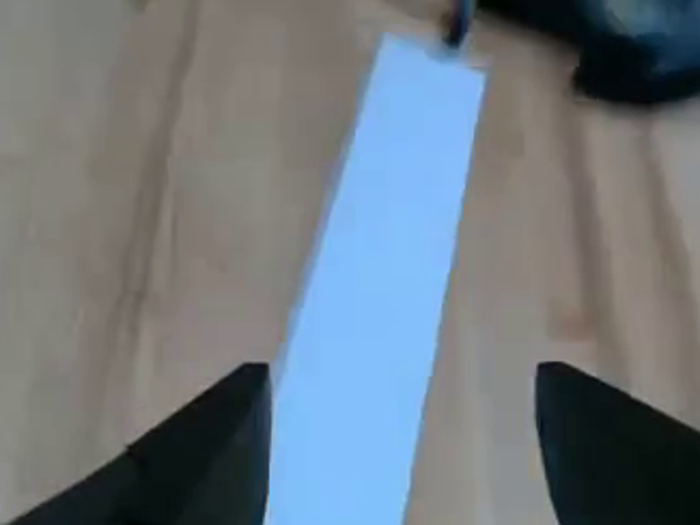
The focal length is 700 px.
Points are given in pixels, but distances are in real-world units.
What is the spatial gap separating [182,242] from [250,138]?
0.212ft

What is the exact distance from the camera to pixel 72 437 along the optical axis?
252mm

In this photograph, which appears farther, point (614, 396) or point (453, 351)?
point (453, 351)

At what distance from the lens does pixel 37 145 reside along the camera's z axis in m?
0.301

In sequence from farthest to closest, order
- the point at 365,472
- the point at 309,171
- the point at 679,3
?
the point at 679,3, the point at 309,171, the point at 365,472

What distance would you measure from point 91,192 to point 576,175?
0.243 metres

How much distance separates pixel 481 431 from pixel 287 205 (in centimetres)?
13.1

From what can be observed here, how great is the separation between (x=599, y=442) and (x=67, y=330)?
232 mm

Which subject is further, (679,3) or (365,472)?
(679,3)

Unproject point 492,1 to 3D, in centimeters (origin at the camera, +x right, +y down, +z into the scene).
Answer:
(8.3, -15.3, 41.3)

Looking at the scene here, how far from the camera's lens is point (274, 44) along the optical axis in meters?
0.361

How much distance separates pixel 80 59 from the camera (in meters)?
0.327

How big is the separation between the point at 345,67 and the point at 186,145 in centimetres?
9.8

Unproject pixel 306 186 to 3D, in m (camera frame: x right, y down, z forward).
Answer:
(-0.020, -0.035, 0.327)

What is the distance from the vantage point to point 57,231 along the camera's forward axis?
0.287 m

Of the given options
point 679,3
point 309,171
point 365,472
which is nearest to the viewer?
point 365,472

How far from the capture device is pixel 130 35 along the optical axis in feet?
1.118

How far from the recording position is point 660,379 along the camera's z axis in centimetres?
32.8

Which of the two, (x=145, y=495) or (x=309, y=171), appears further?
(x=309, y=171)

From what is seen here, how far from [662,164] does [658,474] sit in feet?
1.178

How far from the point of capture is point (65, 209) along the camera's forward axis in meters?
0.292

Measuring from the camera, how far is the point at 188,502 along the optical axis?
6.2cm

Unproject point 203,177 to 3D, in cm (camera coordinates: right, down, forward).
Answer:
(-6.6, -3.8, 31.5)
